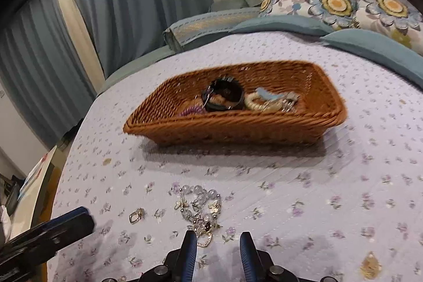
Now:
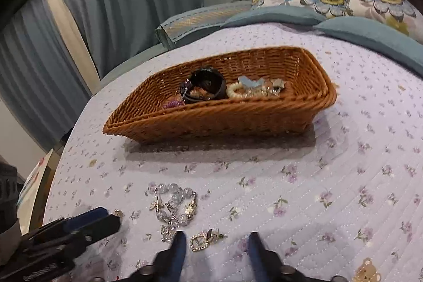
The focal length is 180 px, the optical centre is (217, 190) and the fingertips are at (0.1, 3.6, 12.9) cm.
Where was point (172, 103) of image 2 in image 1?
[193, 108]
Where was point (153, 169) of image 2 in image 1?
[174, 170]
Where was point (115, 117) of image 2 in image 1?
[134, 118]
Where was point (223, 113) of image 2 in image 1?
[247, 124]
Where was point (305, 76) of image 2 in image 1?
[317, 92]
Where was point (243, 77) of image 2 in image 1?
[260, 88]
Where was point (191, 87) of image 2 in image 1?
[211, 94]
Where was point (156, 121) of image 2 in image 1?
[183, 126]
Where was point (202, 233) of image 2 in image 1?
[228, 231]
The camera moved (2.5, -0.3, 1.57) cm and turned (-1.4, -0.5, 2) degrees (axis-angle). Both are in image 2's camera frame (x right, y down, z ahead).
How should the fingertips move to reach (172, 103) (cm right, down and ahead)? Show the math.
Same point in image 1: (193, 108)
Lens distortion: too large to triangulate
Depth ~ 22.8 cm
Right of the camera ~ -6.4 cm
Down from the camera ~ -12.3 cm
Offset = (right, down, depth) - fingertips = (-6.4, -12.3, 22.8) - (0.1, 3.6, 12.9) = (-6.5, -15.9, 9.9) cm
Would closing now pinch that exact spot? no
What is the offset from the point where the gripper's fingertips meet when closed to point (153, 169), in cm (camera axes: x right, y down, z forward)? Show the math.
Same point in image 1: (174, 170)
Lens distortion: too large to triangulate
Depth ~ 20.6 cm
Right of the camera ~ -7.8 cm
Down from the camera ~ -2.6 cm
Offset = (right, down, depth) - fingertips = (-7.8, -2.6, 20.6) - (0.1, 3.6, 12.9) = (-7.9, -6.2, 7.7) cm
Would closing now pinch that exact spot? no
